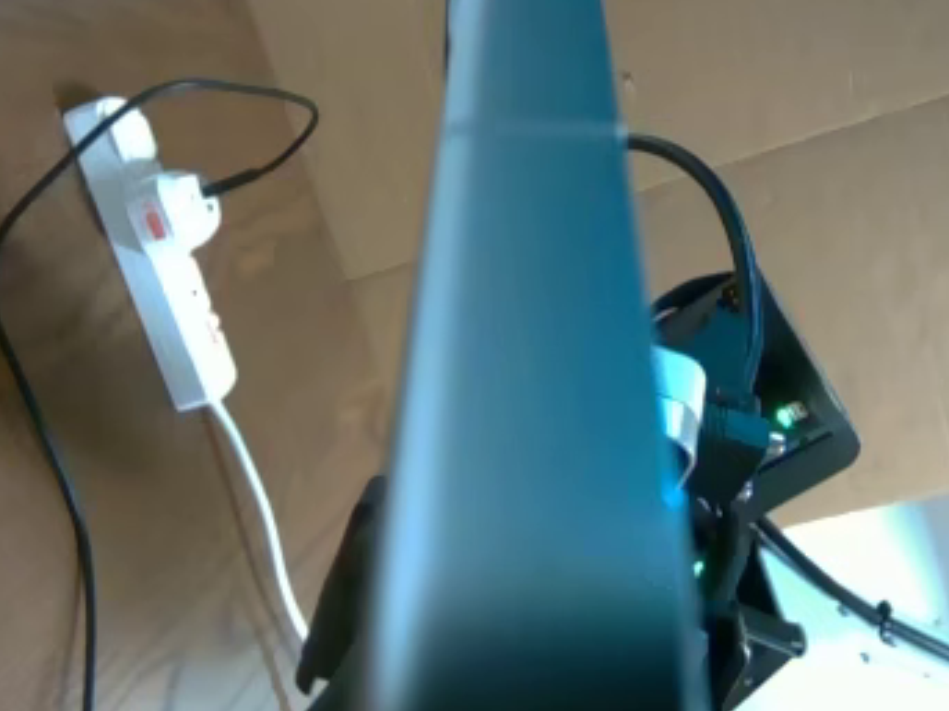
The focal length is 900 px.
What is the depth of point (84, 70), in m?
0.612
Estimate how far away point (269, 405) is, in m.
0.737
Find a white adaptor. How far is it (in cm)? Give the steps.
Location: (159, 217)
Edges: (122, 120), (230, 389)
Span in pixels = √((230 - 122)² + (389 - 120)²) = 290 px
Physical span ≈ 19.4 cm
Depth = focal length × physical span / span in pixels = 900 × 19.4 / 290 = 60.2 cm
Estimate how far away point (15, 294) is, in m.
0.473
